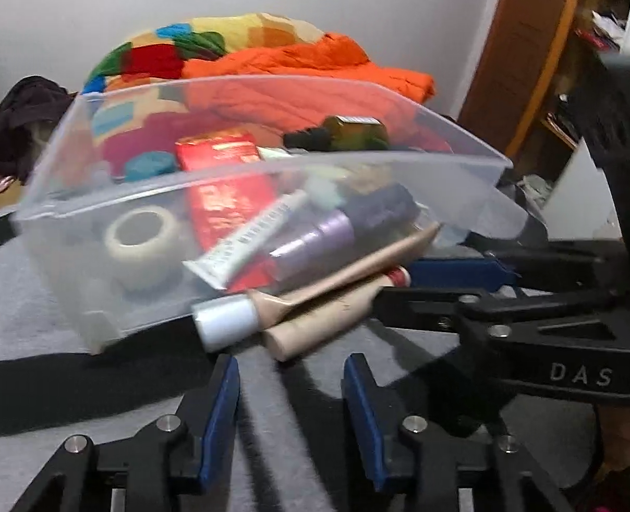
Does the tape roll at <143, 247> appear deeper in the image than the point at <429, 323>? Reply YES or NO.
Answer: NO
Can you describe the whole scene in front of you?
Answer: A clear plastic container holding a tube, bottles, a red packet and other small items sits on a grey surface with dark stripes. Two wooden-looking, stick-like items lie in front of it, and colourful bedding is piled up behind. Black gripper parts reach in from the bottom and the right side.
For the log: distance between the tape roll at <143, 247> and the point at <240, 345>? A rough figure will do.
Answer: The distance is about 0.06 metres.
Depth of the point at <44, 223> from the viewer? A rough figure will do.
Answer: It's 0.07 metres away.
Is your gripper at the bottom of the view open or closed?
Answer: It is open.
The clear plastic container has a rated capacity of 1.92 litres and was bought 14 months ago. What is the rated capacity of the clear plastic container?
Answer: The clear plastic container has a rated capacity of 1.92 litres.
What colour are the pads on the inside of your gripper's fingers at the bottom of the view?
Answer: Blue.
